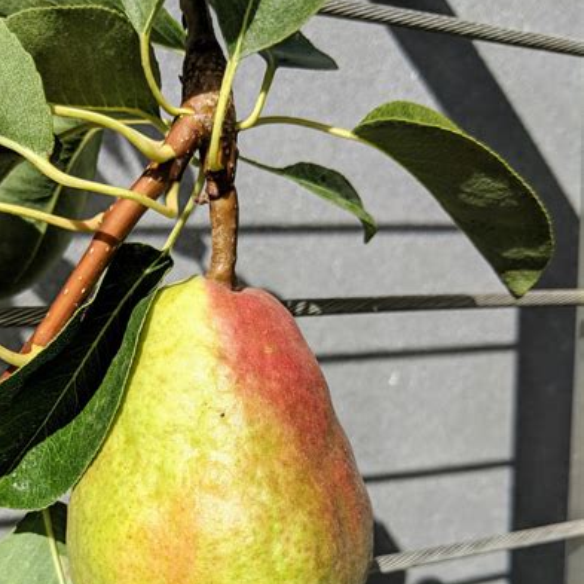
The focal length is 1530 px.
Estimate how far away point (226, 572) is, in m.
0.34
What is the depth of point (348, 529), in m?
0.36
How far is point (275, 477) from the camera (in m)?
0.34
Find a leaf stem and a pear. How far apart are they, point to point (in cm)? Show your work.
Leaf stem: pixel (121, 128), depth ≈ 34.5 cm
Pear: pixel (222, 500), depth ≈ 34.0 cm
Difference across the image ≈ 8.7 cm
Depth difference = 34.5 - 34.0 = 0.5 cm
Distance = √(difference across the image² + depth difference²) = √(8.7² + 0.5²) = 8.7 cm
